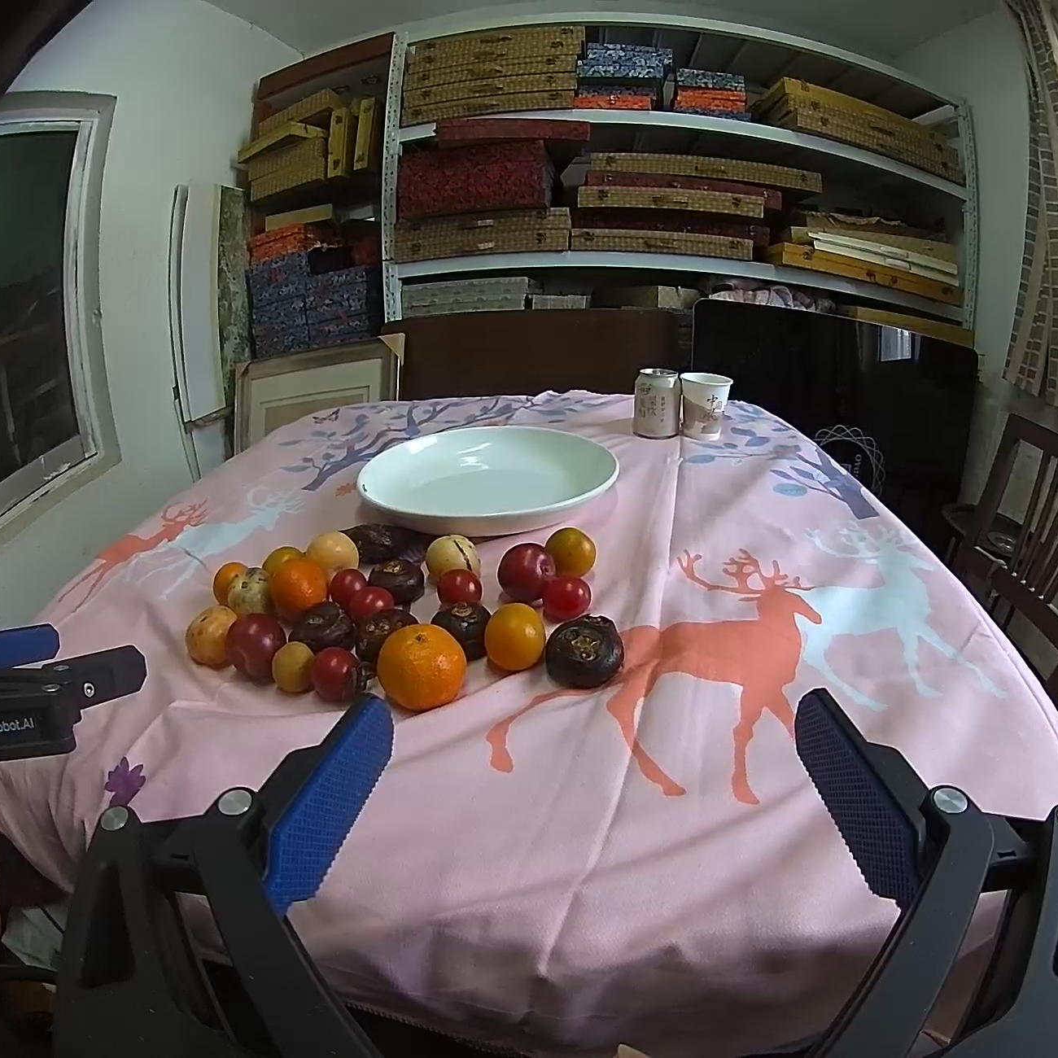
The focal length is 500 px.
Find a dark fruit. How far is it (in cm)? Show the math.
Pixel: (583, 649)
Edges: (544, 651), (623, 651)
Size in pixels = 623 − 544 = 79 px
Physical size ≈ 4.3 cm
Depth = focal length × physical size ÷ size in pixels = 500 × 4.3 ÷ 79 = 27.2 cm
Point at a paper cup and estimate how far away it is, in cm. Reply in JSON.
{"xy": [706, 405], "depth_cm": 64.7}
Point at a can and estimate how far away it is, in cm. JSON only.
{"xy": [657, 401], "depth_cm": 65.7}
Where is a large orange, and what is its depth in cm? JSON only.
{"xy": [421, 666], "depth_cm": 23.2}
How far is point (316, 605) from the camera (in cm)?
29.3
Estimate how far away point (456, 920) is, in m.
0.137
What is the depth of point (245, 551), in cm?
39.0
